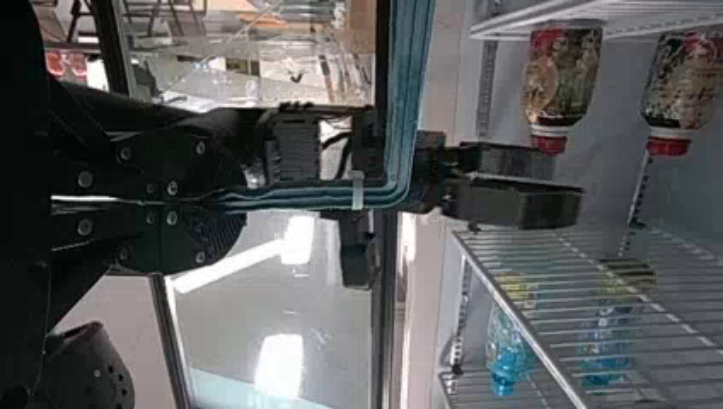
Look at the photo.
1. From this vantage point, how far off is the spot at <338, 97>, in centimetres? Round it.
104 centimetres
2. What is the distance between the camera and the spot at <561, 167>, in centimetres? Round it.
62 centimetres
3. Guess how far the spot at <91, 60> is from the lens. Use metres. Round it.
1.28 metres
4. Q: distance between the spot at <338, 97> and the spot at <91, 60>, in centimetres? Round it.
94 centimetres
